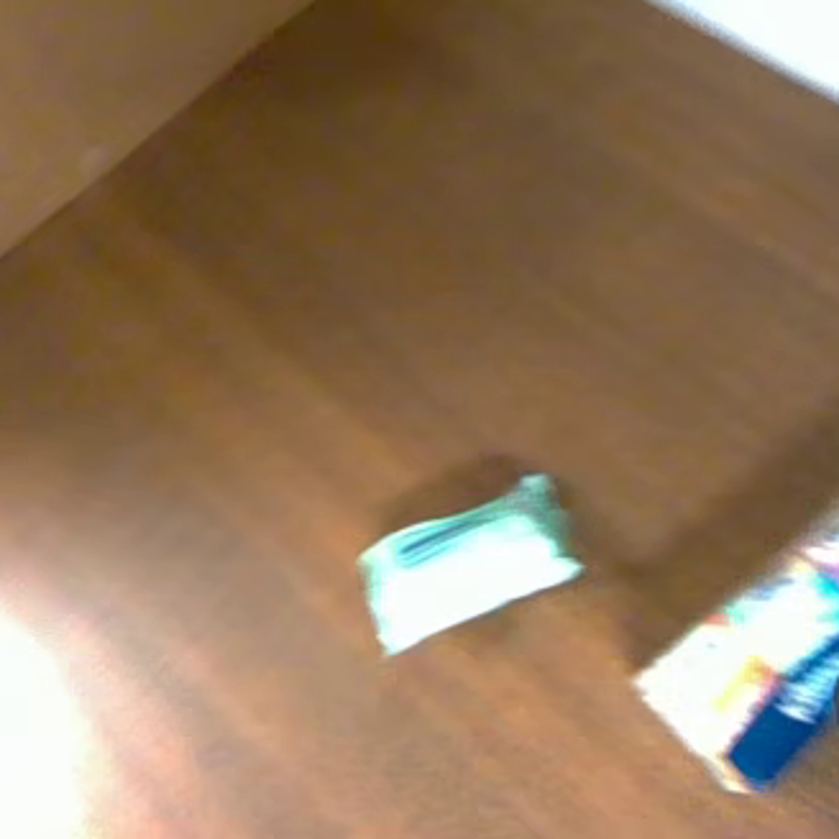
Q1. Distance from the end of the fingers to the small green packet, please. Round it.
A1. Roughly 37 cm.

